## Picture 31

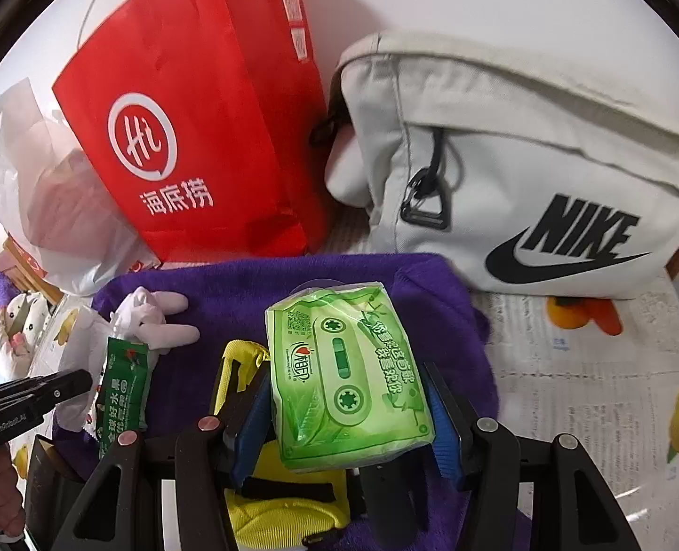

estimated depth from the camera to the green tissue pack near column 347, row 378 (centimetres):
9.6
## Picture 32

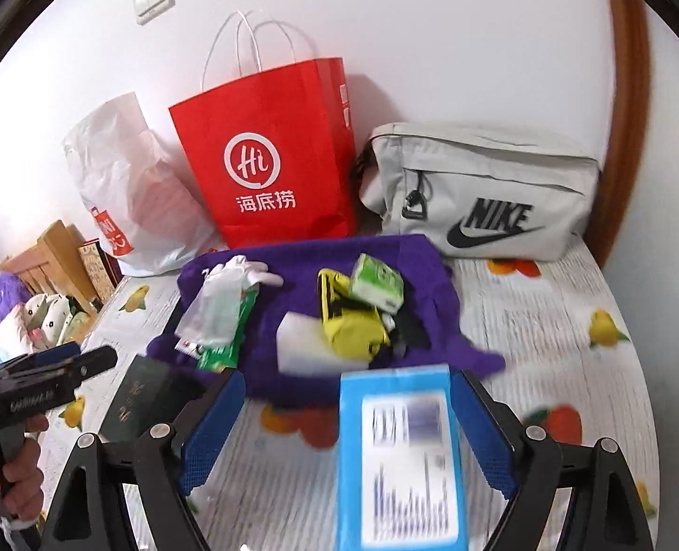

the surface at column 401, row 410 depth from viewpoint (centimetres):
19.0
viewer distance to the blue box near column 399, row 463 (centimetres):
16.3
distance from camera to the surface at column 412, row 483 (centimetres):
15.1
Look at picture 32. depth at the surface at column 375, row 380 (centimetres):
21.2
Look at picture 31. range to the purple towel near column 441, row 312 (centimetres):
15.8
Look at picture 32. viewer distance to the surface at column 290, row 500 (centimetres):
19.5
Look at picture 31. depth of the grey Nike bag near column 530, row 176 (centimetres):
13.2
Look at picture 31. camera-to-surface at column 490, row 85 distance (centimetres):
12.0
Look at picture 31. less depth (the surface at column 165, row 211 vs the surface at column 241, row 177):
surface at column 241, row 177
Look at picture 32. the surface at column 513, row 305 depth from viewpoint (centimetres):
31.1
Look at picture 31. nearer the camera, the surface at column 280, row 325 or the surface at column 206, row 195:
surface at column 280, row 325
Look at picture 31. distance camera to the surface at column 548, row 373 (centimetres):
15.5
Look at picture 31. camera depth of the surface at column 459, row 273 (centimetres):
19.1
